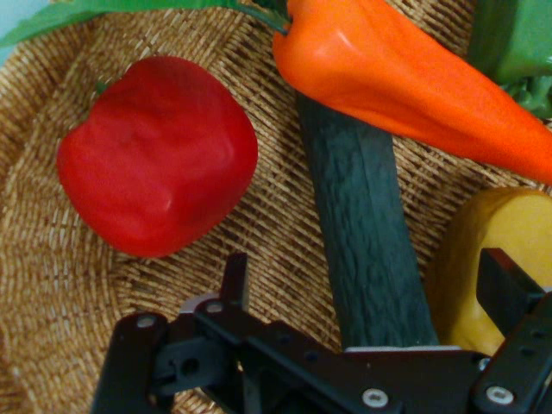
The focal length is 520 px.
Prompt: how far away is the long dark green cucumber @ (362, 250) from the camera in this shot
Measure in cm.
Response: That's 20.3 centimeters.

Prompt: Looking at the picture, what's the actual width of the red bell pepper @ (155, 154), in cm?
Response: About 7.6 centimeters across.

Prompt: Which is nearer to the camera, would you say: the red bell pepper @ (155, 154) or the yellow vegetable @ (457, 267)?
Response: The closer one is the red bell pepper.

